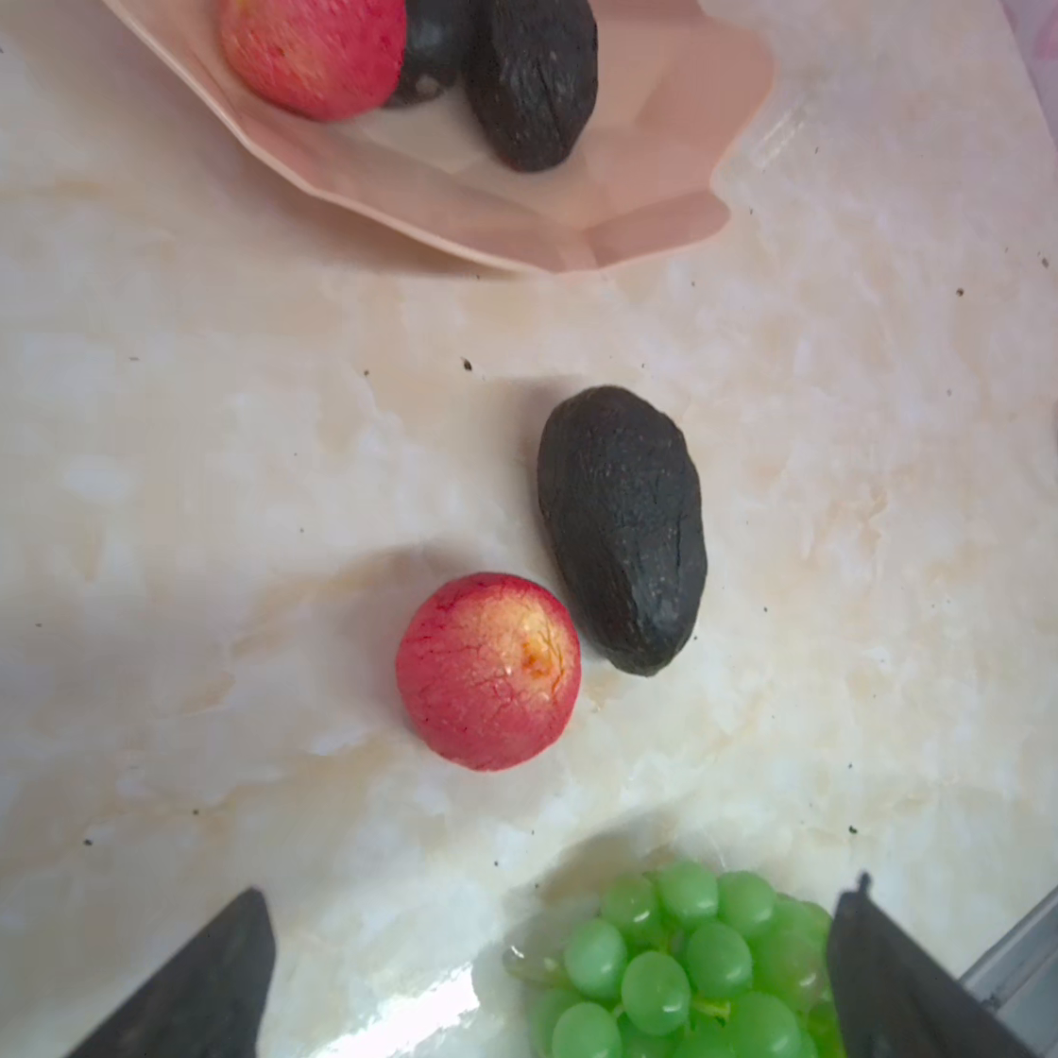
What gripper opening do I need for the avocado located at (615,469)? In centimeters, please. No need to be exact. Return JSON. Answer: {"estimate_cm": 5}
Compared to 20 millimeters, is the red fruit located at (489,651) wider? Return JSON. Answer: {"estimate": true}
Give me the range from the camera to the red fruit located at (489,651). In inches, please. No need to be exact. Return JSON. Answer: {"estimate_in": 6}
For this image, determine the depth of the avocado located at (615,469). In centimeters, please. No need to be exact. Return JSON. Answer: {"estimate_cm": 20}
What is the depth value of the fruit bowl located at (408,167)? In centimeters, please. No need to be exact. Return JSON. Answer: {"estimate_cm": 23}
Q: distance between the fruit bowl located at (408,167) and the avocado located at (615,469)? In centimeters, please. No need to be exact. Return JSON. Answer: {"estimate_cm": 13}
